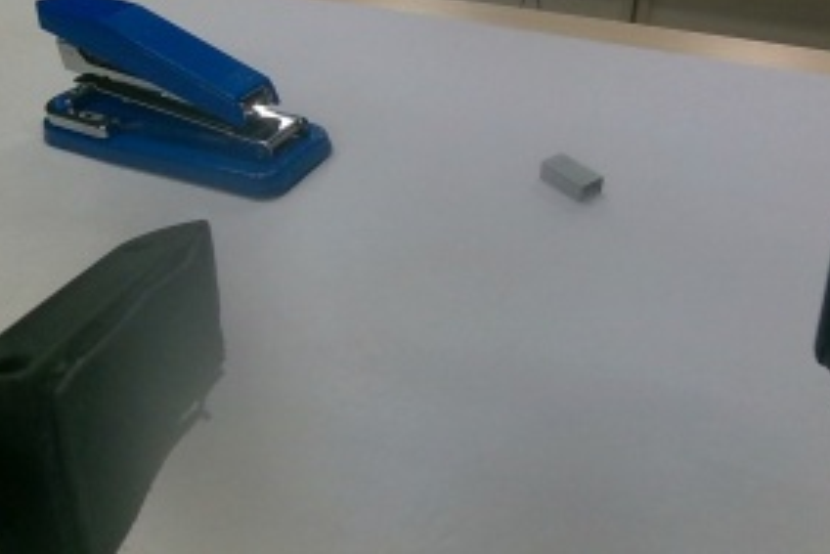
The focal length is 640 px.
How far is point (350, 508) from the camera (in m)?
0.153
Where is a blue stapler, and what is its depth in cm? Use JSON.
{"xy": [168, 112], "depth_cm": 27.2}
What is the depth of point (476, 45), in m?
0.387
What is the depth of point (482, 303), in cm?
21.0
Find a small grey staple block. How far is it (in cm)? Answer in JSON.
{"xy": [561, 174], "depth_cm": 26.2}
